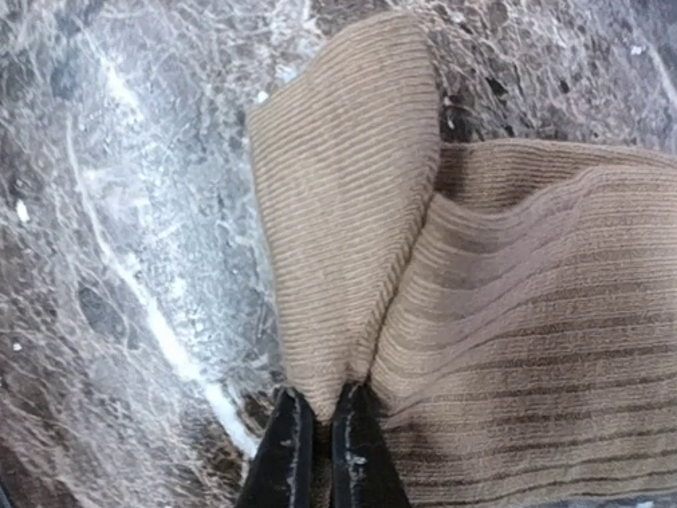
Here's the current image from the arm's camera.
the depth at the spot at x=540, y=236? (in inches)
3.3 inches from the camera.
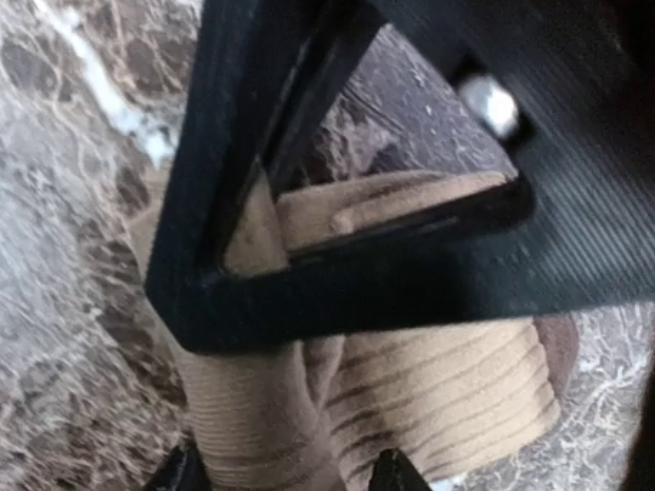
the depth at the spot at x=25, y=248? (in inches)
2.9 inches from the camera.
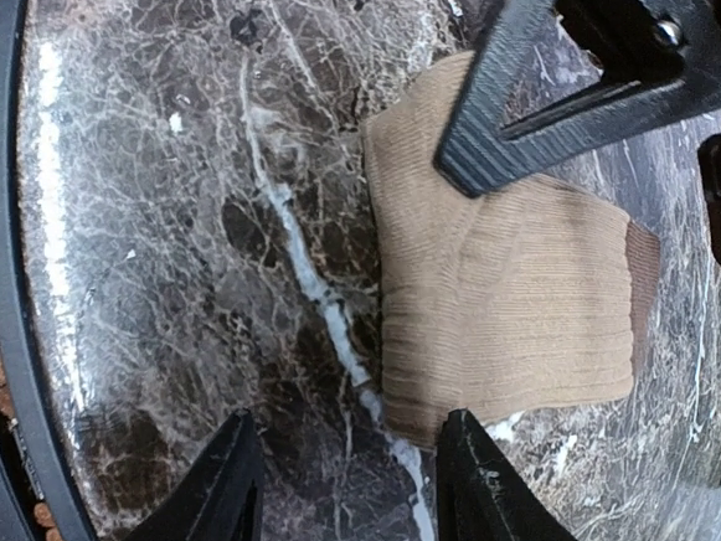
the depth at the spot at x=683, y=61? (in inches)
2.7 inches from the camera.
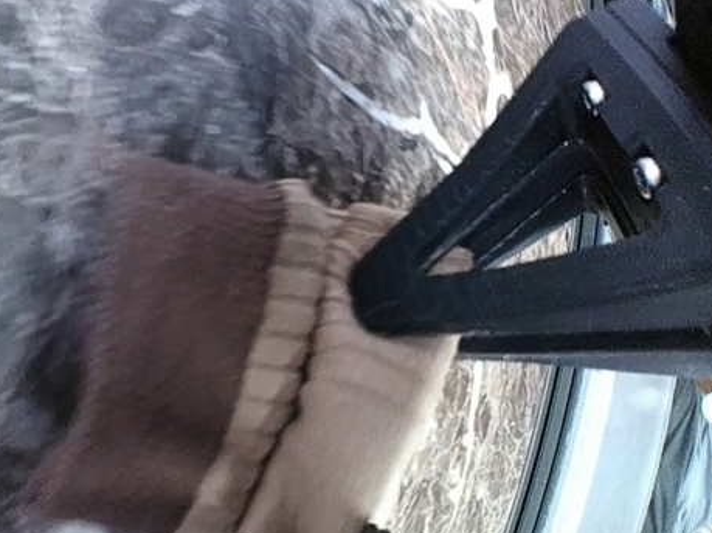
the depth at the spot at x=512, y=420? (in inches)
8.4 inches from the camera.
